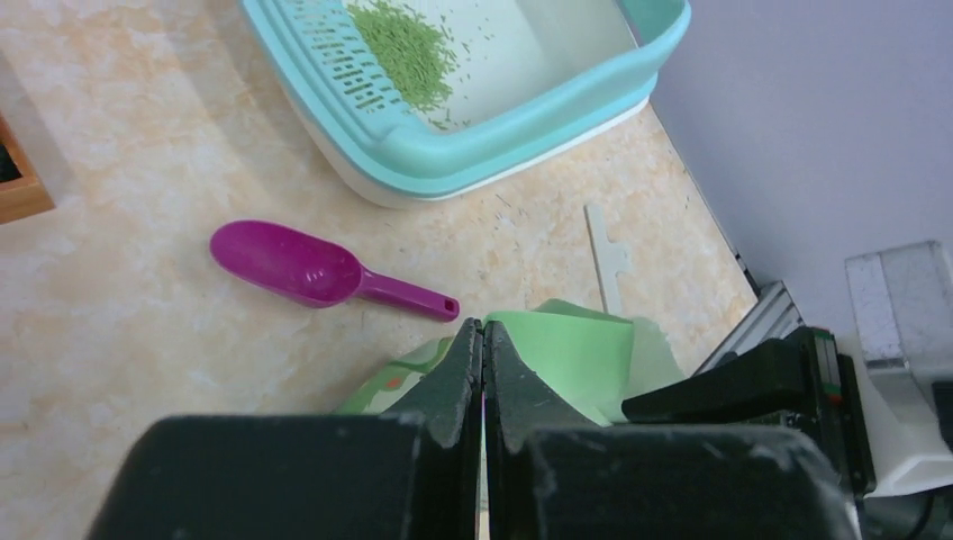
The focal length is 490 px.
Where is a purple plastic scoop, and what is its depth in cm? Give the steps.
Position in the image: (292, 263)
Endpoints: (212, 235), (449, 321)
Size in pixels = √((449 − 212)² + (321 − 235)²) = 252 px
True size ≈ 23.1 cm
Distance from the camera = focal length × true size / size in pixels = 490 × 23.1 / 252 = 44.9 cm
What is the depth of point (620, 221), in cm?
68.2
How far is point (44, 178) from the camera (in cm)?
37.0
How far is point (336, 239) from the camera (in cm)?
47.2
